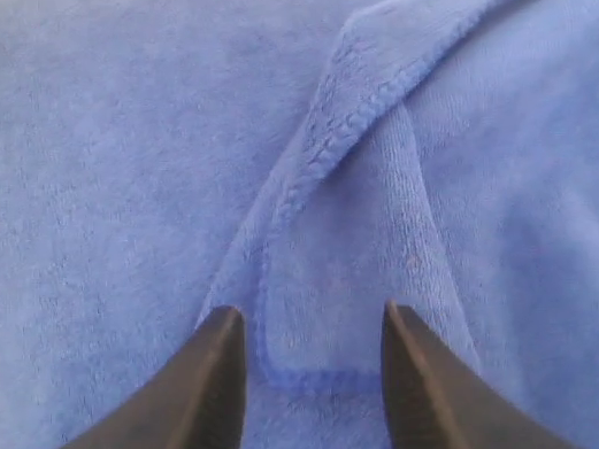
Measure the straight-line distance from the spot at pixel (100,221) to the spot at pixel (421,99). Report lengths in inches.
4.2 in
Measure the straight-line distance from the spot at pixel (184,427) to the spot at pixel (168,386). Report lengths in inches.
0.3 in
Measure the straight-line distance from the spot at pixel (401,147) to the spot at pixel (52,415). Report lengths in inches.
4.8 in
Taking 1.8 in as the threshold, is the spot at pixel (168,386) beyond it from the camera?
yes
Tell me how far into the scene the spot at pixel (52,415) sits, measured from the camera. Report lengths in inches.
6.0 in
